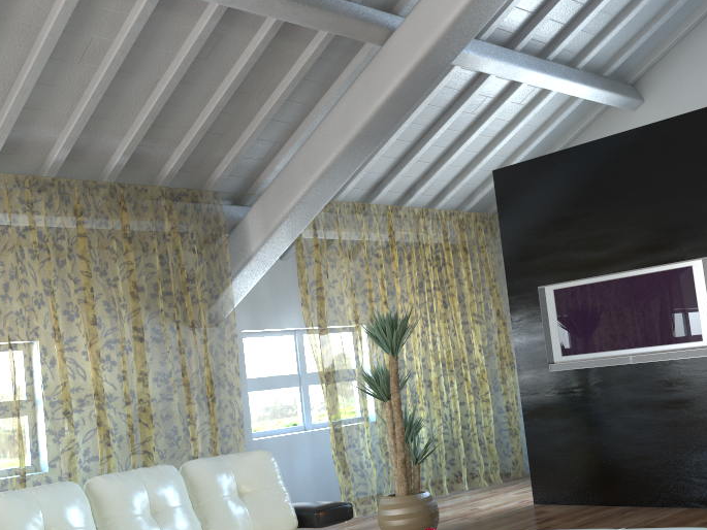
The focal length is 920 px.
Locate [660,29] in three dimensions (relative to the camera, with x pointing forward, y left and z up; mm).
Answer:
(7717, -2563, 1970)

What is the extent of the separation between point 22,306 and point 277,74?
526cm

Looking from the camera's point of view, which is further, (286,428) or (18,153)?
(286,428)

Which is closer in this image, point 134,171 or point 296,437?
point 134,171

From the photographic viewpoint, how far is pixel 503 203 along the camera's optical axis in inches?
282

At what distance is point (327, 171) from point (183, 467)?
2750mm

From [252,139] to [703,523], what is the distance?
389 centimetres

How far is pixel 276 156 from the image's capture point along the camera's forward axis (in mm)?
6923

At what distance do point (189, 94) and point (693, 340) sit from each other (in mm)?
3655

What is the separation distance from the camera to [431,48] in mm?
5633

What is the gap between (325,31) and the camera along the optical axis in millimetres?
5588

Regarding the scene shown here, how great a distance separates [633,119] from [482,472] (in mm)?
12762

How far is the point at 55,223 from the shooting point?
10786 millimetres

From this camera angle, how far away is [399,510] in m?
6.01

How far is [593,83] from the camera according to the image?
24.9 feet

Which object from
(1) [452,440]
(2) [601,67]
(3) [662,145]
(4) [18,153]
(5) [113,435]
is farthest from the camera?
(1) [452,440]

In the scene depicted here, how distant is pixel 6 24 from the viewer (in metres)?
4.88

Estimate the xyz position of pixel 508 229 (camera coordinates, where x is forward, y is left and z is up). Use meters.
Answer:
(7.12, -1.20, 0.28)

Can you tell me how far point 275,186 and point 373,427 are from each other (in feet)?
25.2

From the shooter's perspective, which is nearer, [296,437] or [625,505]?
[625,505]

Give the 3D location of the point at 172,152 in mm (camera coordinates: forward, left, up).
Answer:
(6370, 1251, 781)

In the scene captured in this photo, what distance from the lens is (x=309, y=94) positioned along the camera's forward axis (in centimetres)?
647

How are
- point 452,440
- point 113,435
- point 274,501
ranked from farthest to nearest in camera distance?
point 452,440 > point 113,435 > point 274,501
